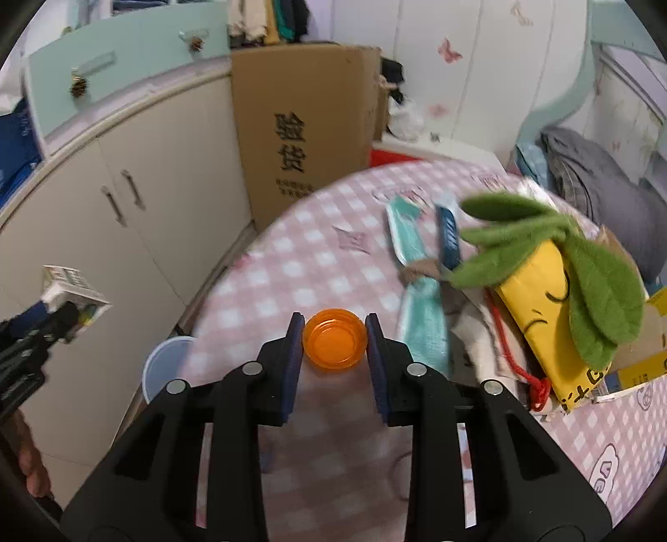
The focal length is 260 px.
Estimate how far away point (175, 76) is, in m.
0.535
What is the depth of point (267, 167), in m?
0.884
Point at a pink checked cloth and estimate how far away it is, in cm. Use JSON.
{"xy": [291, 271], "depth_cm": 16.7}
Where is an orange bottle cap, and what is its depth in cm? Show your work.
Pixel: (334, 339)
Opposite edges: (334, 308), (334, 372)
Size in pixels = 372 − 308 = 64 px
True size ≈ 3.0 cm
Distance = focal length × true size ÷ size in pixels = 260 × 3.0 ÷ 64 = 12.2 cm
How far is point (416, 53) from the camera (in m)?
0.938
